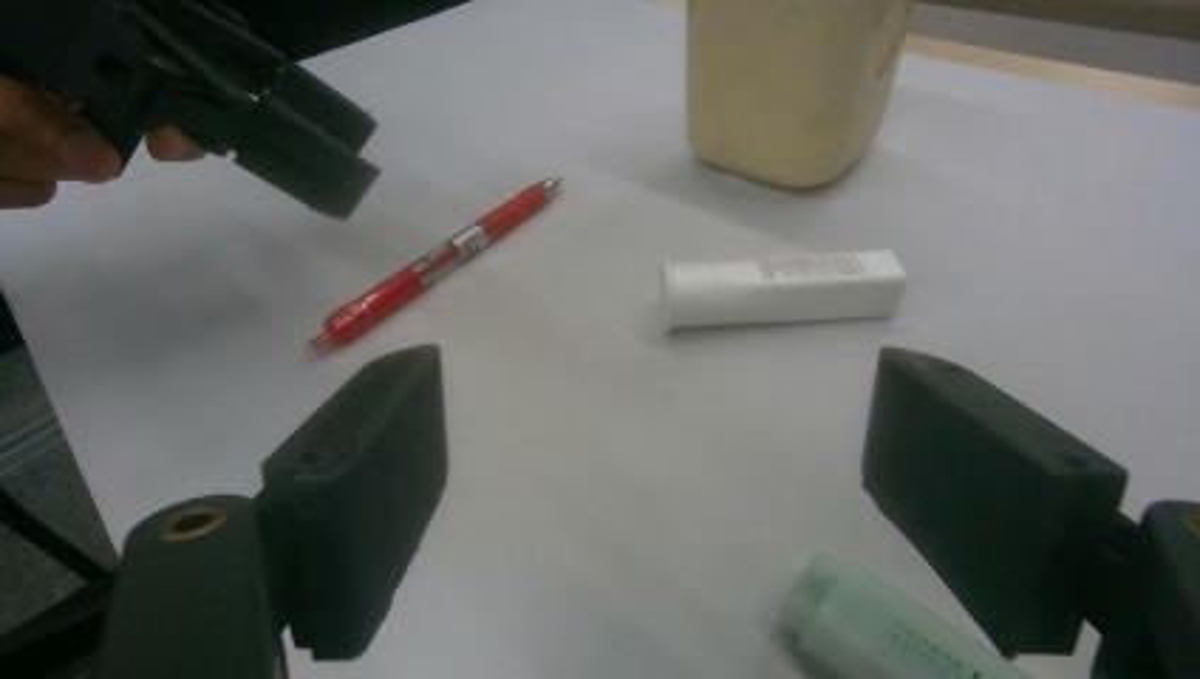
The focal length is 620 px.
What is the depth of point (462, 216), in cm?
31.1
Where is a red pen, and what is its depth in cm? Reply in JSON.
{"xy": [352, 318], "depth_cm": 24.6}
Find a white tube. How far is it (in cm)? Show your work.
Pixel: (788, 289)
Edge pixels: (663, 297), (903, 282)
Apparent size = sqrt((903 - 663)^2 + (297 - 282)^2) = 240 px
Real size: about 8.9 cm
Distance from the camera = focal length * real size / apparent size = 620 * 8.9 / 240 = 23.0 cm
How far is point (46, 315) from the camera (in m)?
0.275
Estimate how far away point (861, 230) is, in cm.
27.9
